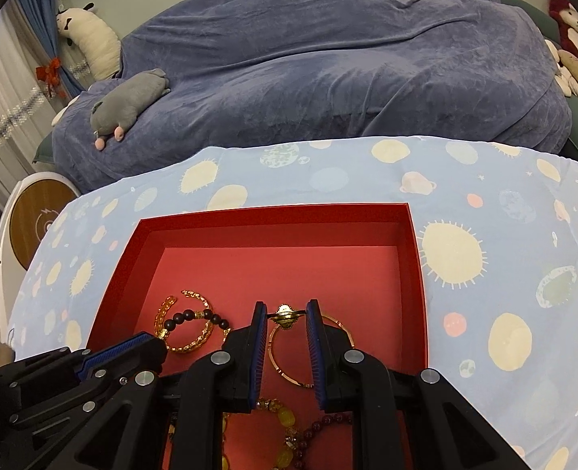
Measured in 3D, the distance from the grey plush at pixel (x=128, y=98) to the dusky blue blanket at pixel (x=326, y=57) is 0.788 metres.
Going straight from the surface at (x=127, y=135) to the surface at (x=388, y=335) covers 1.047 metres.
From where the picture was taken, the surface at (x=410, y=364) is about 0.120 metres away.
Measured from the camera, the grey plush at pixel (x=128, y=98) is 0.763 metres away.
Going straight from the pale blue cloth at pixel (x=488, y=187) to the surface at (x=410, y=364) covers 0.218 metres.
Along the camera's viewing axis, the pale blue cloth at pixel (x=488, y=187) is 0.210 metres out.
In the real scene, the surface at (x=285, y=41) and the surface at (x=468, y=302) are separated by 1.090 metres, point to point.
